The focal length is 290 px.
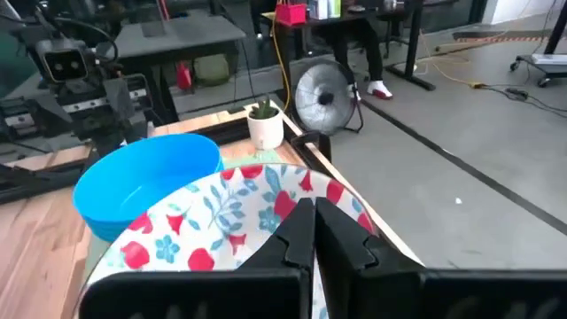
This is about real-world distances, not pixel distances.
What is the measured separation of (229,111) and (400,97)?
2562 millimetres

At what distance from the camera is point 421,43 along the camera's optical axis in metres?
4.340

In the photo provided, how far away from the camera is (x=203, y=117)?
0.806 meters

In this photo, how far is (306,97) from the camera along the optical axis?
2113mm

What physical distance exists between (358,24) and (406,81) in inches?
41.36

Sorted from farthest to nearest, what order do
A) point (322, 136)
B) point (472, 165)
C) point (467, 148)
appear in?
point (467, 148) > point (472, 165) > point (322, 136)

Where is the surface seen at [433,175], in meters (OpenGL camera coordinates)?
(0.951, -0.097, -1.899)

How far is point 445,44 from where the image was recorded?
4284 mm

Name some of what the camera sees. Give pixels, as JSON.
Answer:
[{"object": "top floral bowl", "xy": [231, 224]}]

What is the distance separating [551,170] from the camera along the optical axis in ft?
6.012

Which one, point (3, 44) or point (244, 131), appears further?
point (3, 44)

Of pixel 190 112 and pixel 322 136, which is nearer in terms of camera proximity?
pixel 322 136

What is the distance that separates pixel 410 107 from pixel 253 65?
2.039m

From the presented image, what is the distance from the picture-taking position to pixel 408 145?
2.214 metres

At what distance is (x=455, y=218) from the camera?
1.577m

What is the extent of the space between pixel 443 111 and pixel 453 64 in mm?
1430

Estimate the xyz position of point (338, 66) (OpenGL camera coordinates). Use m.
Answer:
(0.369, 0.700, -2.145)

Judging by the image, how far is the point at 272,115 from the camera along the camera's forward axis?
2.030ft
